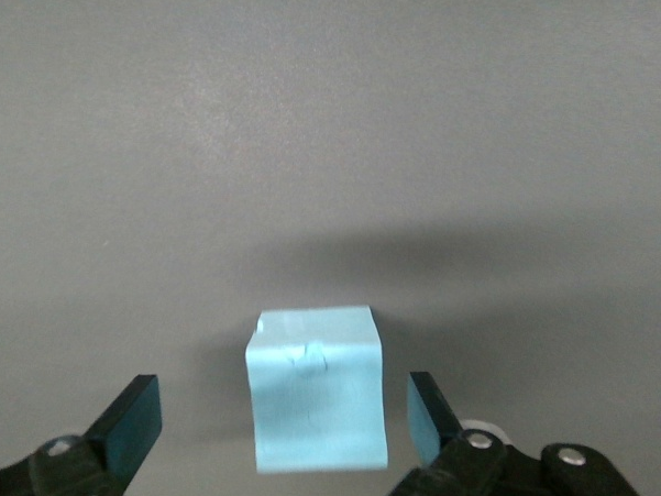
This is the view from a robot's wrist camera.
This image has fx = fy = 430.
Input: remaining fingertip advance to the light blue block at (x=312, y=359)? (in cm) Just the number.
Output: 1.8
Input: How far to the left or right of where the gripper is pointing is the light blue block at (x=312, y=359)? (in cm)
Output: right by 1.0
